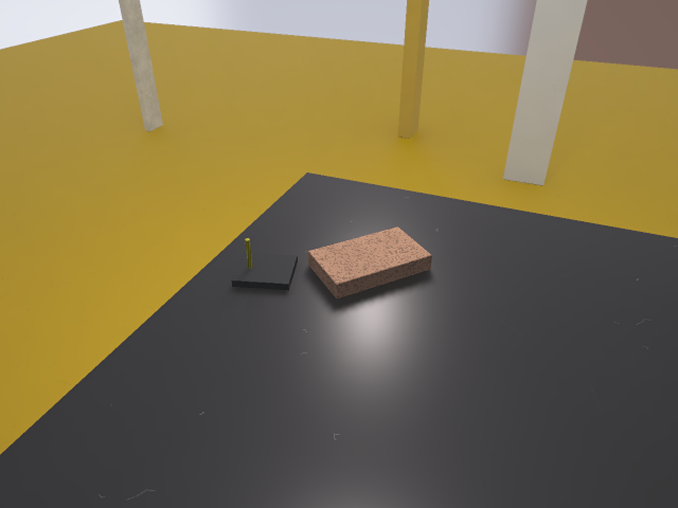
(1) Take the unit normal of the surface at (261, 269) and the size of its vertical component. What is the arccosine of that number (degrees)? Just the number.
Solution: 0
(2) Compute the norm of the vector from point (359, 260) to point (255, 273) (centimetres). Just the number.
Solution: 12
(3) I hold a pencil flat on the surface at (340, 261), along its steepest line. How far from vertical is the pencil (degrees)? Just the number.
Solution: 90
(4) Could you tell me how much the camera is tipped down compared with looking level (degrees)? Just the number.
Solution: 33
